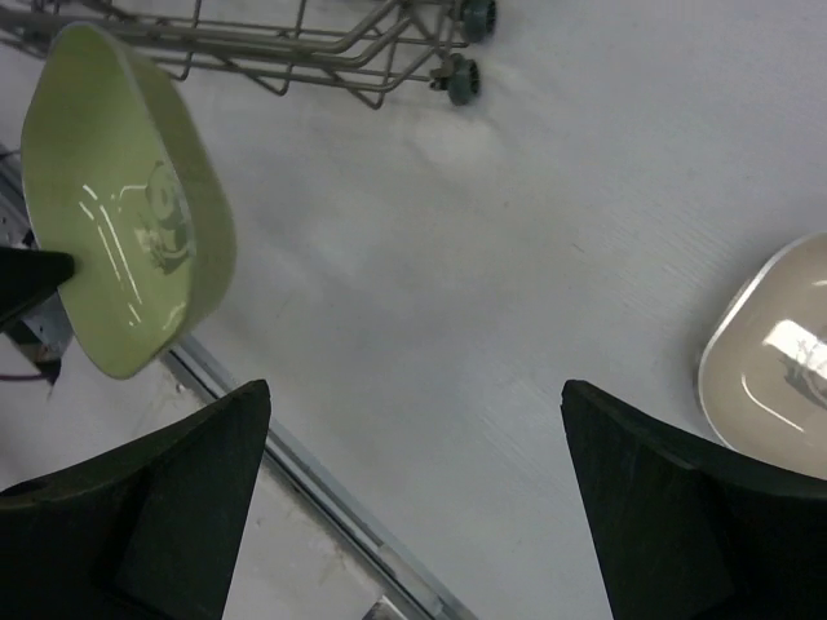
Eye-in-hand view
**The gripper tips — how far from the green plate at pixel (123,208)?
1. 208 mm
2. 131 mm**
1

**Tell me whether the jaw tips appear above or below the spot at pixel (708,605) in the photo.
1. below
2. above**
2

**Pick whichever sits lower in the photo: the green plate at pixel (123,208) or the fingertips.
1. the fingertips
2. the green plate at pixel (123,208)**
1

